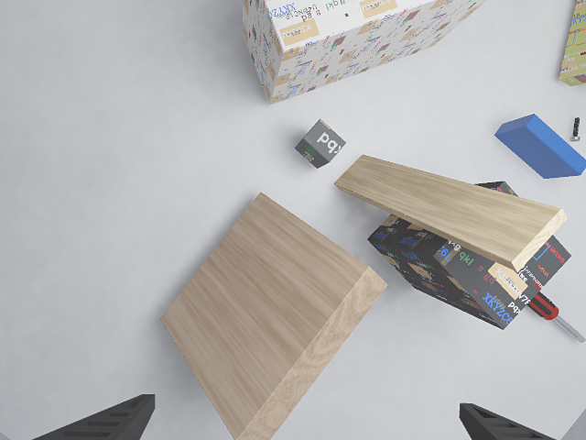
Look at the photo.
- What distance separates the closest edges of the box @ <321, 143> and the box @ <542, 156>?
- 18 cm.
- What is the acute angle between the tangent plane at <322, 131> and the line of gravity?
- 90 degrees.
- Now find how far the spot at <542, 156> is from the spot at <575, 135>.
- 7 cm.
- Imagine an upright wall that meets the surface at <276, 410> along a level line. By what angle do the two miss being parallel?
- 50 degrees.
